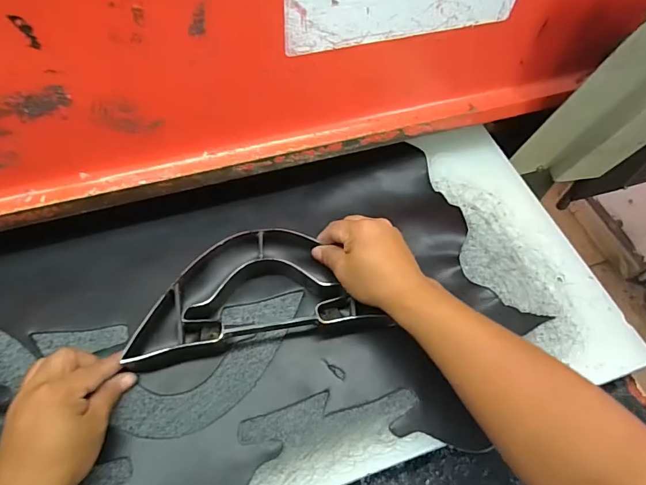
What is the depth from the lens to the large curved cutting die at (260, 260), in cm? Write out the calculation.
Opposite edges: (121, 366), (385, 314)
Real size across the view ≈ 27.6 cm
Size in pixels = √((385 − 121)² + (366 − 314)²) = 269 px
Focal length ≈ 430 px
Depth = focal length × real size ÷ size in pixels = 430 × 27.6 ÷ 269 = 44.1 cm
